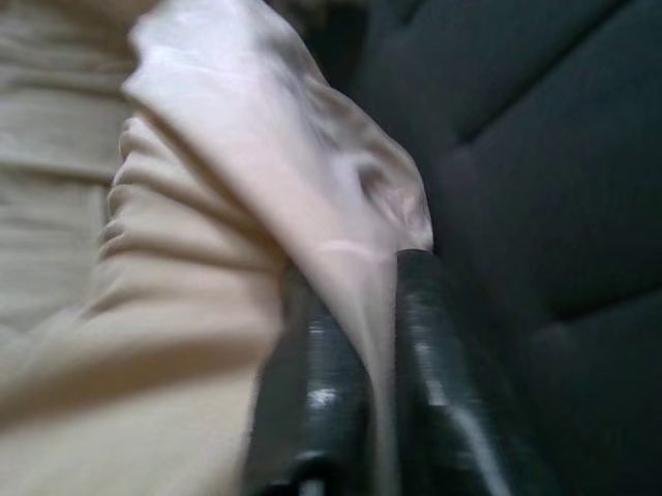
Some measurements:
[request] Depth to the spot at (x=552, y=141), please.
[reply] 46 cm
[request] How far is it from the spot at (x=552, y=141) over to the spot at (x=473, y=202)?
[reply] 11 cm
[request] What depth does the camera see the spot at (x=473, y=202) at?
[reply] 53 cm
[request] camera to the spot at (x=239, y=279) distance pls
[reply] 10 cm
